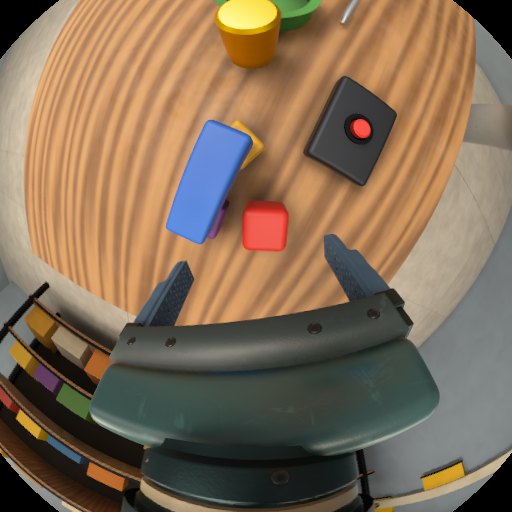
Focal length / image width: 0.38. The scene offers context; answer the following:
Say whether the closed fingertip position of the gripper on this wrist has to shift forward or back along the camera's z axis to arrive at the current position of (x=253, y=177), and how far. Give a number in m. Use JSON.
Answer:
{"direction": "forward", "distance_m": 0.115}

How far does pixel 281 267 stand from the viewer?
0.34 m

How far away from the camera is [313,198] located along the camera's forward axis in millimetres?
279

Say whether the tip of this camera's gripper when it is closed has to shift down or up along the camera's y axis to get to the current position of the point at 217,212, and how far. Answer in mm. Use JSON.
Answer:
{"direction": "up", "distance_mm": 50}

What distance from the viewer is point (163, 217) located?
298 mm

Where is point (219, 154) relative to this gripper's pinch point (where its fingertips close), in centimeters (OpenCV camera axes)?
(-3.4, -9.8, 1.2)

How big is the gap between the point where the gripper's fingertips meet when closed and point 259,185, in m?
0.16

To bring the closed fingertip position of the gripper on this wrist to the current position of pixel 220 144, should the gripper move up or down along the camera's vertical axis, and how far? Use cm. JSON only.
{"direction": "up", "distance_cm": 10.6}

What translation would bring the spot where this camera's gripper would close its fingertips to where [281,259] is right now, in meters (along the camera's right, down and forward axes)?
(0.045, 0.004, 0.179)

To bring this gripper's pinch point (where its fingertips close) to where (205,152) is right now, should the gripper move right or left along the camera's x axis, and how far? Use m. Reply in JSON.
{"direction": "left", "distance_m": 0.047}

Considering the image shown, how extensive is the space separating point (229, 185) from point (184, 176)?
47mm

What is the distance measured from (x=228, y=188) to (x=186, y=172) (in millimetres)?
47

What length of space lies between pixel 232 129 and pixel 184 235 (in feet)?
0.40

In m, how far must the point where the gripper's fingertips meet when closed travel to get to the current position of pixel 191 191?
0.10

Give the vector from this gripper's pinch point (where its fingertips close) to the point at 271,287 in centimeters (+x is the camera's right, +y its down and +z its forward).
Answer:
(3.0, 5.7, 20.9)

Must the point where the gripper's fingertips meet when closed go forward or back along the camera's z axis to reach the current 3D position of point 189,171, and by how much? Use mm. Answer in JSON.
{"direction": "forward", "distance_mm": 19}

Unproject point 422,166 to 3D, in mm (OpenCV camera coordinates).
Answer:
(301, -162, 233)

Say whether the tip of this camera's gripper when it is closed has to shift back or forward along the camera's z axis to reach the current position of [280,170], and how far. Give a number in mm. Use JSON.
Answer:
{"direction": "forward", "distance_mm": 109}

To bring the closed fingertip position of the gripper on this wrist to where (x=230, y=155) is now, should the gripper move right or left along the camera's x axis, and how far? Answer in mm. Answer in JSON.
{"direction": "left", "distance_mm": 23}

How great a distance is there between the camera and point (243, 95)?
20.7cm
